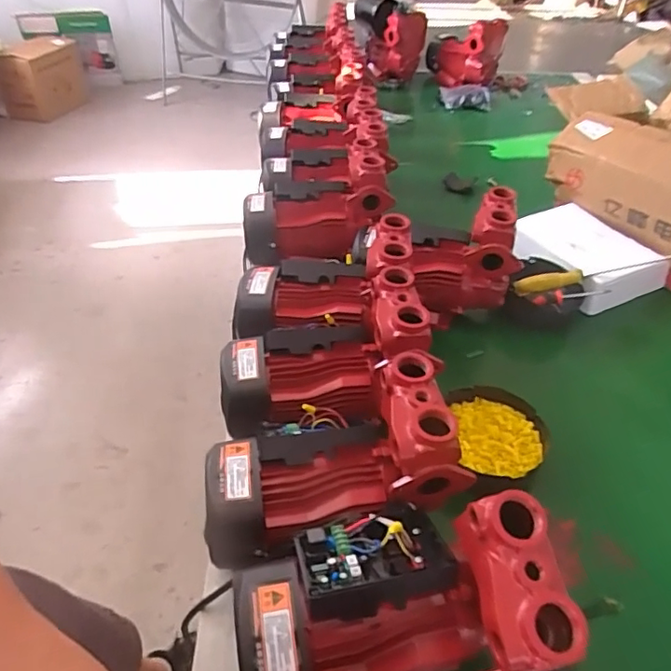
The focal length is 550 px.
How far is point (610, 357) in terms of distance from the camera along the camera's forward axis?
87.8 cm

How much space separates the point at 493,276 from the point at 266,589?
550 millimetres

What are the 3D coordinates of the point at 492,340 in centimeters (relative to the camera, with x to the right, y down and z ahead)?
(25.0, 0.8, 88.0)

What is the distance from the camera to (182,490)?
1.47 m

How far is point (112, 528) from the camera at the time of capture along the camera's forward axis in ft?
4.60

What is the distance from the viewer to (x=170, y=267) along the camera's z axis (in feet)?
6.97

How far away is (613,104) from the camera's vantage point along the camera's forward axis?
1038 millimetres

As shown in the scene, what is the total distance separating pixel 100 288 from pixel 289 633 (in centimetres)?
188.5

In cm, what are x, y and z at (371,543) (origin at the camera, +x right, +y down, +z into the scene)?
(3.0, 17.7, 46.8)

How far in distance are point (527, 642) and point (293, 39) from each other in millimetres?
1551

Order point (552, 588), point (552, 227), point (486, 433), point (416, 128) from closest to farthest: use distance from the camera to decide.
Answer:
point (552, 588) → point (486, 433) → point (552, 227) → point (416, 128)

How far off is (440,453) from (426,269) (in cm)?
40.0

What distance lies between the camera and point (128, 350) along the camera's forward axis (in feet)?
6.07

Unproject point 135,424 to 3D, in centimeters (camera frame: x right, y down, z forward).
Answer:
(-59.1, 26.3, 163.1)

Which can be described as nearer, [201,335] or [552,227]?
[552,227]

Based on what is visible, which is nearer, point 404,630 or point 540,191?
point 404,630

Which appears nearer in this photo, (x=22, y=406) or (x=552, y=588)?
(x=552, y=588)

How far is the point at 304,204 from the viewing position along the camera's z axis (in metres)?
0.94

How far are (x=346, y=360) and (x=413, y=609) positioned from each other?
0.30 m

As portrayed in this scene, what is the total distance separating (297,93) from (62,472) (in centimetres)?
116.9

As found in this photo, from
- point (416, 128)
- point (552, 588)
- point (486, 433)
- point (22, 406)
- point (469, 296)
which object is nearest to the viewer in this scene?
point (552, 588)

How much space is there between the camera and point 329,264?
78.2cm

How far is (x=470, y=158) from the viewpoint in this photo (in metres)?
1.33
